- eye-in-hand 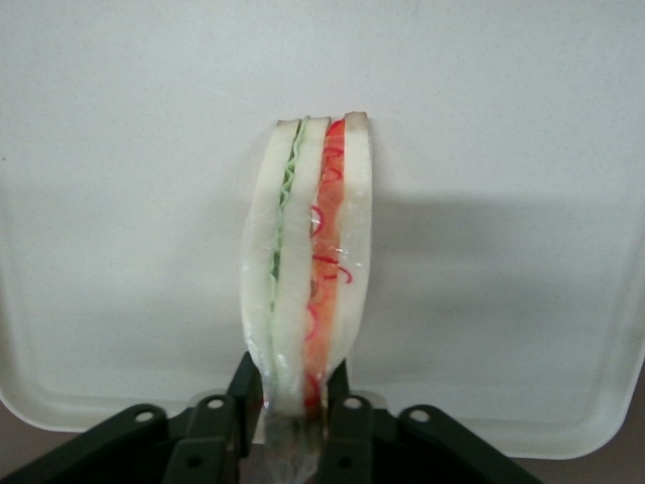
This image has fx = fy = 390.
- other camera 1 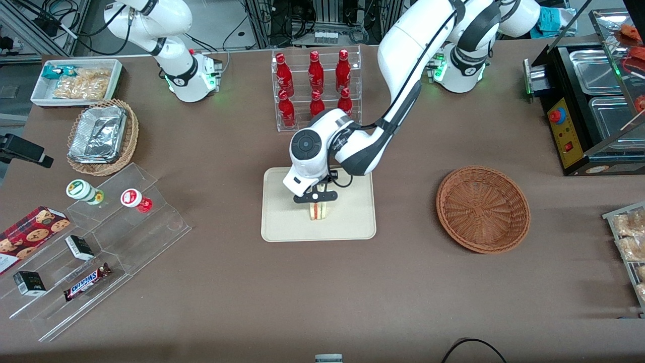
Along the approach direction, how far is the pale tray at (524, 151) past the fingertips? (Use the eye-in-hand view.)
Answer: about 4.9 cm
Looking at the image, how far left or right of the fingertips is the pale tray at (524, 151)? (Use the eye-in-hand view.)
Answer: right 11.4 cm
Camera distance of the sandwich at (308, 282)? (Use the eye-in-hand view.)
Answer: about 13.8 cm
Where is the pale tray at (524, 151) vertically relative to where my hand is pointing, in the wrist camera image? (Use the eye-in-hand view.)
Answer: up 9.4 cm
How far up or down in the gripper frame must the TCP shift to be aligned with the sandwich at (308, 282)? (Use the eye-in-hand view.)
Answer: up 4.4 cm
